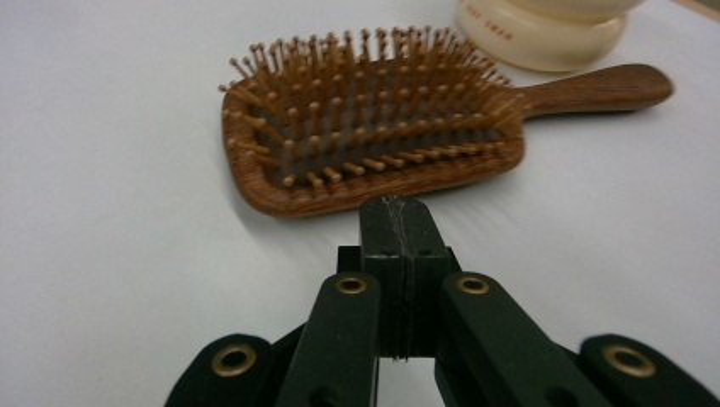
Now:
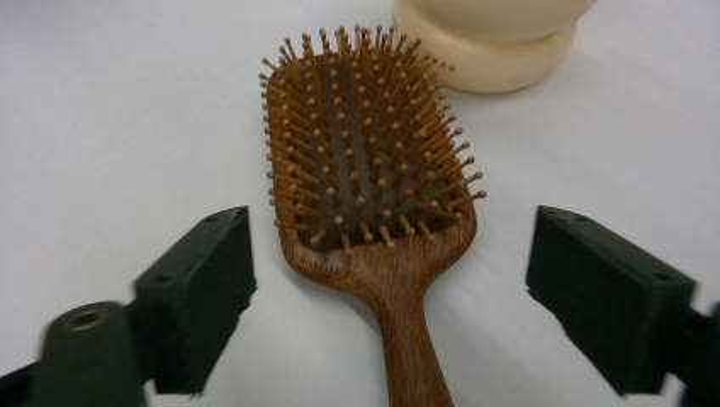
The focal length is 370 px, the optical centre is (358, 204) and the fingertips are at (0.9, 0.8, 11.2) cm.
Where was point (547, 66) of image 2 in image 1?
[595, 53]
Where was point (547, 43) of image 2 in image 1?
[599, 28]
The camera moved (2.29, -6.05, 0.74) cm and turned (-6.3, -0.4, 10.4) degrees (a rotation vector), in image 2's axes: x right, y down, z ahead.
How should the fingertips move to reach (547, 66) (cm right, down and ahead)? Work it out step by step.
In image 1: (595, 53)
Lens distortion: small
Corrected for the turn = (595, 53) rotated by (6.3, 0.4, -10.4) degrees = (576, -42)
Disparity in y = -42 - 66 = -108 px
Pixels from centre = -42 - 204 = -246 px
Depth = (focal length · move down - pixels from centre · move ahead) / disparity = (370 · (-6.05) - (-246) · 0.74) / (-108) = (-2238.5 - (-182.04)) / (-108) = -2056.46 / (-108) = 19.0 cm
Right of the camera ≈ 9.8 cm
Down from the camera ≈ -7.2 cm
Offset = (right, down, depth) - fingertips = (9.8, -7.2, 19.0) - (0.9, 0.8, 11.2) = (8.9, -8.0, 7.8) cm
Between the fingers? no
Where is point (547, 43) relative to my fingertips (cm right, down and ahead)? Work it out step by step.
In image 1: (599, 28)
Lens distortion: small
Corrected for the turn = (599, 28) rotated by (6.3, 0.4, -10.4) degrees = (577, -71)
Disparity in y = -71 - 43 = -114 px
Pixels from centre = -71 - 204 = -275 px
Depth = (focal length · move down - pixels from centre · move ahead) / disparity = (370 · (-6.05) - (-275) · 0.74) / (-114) = (-2238.5 - (-203.5)) / (-114) = -2035 / (-114) = 17.9 cm
Right of the camera ≈ 9.3 cm
Down from the camera ≈ -7.9 cm
Offset = (right, down, depth) - fingertips = (9.3, -7.9, 17.9) - (0.9, 0.8, 11.2) = (8.4, -8.7, 6.7) cm
Between the fingers? no
